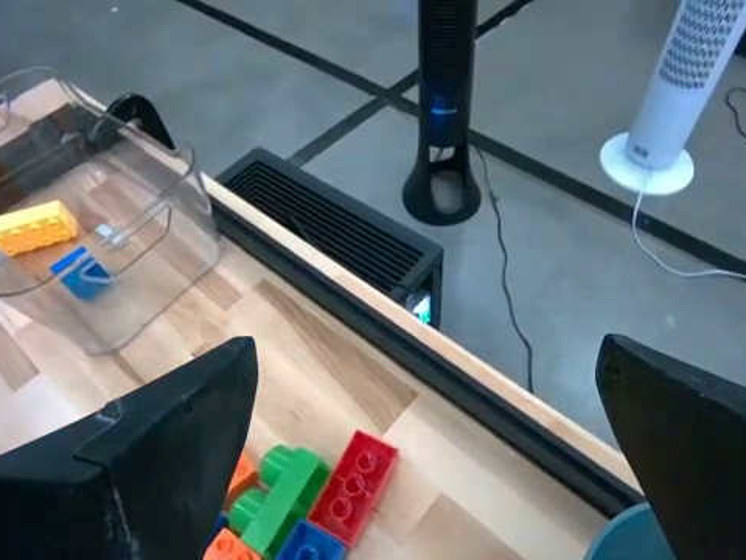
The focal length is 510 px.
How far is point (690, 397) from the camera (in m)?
0.08
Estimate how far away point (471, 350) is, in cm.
132.4
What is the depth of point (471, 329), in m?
1.36
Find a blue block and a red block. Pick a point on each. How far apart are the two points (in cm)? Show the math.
Blue block: at (87, 280), depth: about 34.5 cm
Red block: at (359, 476), depth: about 31.9 cm
Difference across the image: about 22.6 cm
Depth difference = 34.5 - 31.9 = 2.6 cm
Distance = sqrt(difference across the image^2 + depth difference^2) = sqrt(22.6^2 + 2.6^2) = 22.7 cm
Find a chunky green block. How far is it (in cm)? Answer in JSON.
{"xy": [266, 512], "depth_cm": 30.2}
